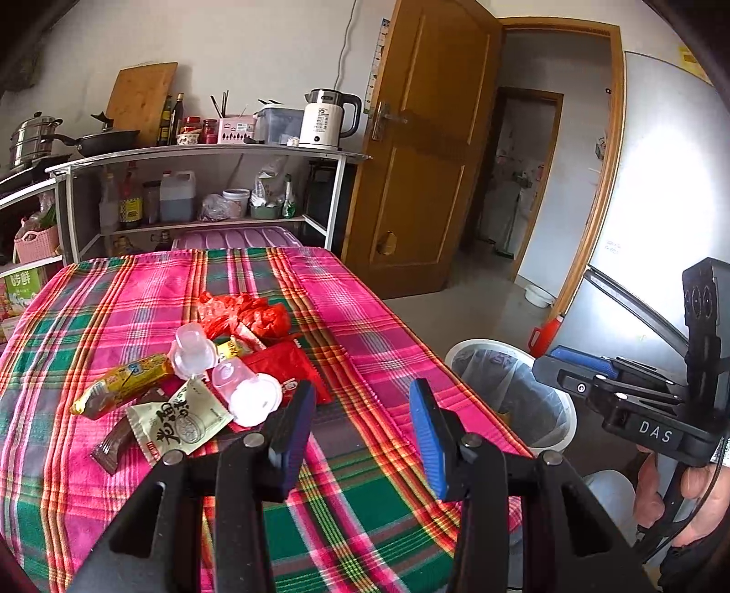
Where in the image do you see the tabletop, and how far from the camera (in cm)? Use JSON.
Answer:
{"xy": [374, 329], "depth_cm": 35.7}

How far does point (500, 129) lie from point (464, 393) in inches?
129.32

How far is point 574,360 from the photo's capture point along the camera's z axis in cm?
16.3

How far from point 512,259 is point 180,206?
3.63 metres

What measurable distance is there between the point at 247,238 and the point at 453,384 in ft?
3.50

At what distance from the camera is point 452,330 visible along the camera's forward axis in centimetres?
142.5

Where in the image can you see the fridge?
(662, 192)

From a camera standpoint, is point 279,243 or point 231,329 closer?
point 231,329

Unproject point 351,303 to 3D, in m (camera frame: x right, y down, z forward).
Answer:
(-0.013, -0.015, 0.395)

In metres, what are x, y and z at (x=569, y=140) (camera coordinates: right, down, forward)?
(1.803, -1.499, 1.574)

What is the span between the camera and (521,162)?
2871 millimetres

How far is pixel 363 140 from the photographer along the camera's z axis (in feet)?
3.31

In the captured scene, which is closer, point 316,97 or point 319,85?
point 316,97

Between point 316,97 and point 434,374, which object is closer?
point 434,374

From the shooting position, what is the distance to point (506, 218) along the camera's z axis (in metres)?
3.24

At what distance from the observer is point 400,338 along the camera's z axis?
0.35 m

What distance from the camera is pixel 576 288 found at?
1020 millimetres

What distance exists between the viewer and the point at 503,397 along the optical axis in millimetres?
475

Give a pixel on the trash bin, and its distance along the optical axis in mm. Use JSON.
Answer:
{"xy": [511, 397], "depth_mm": 466}

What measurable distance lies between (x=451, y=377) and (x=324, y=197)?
1.14 meters
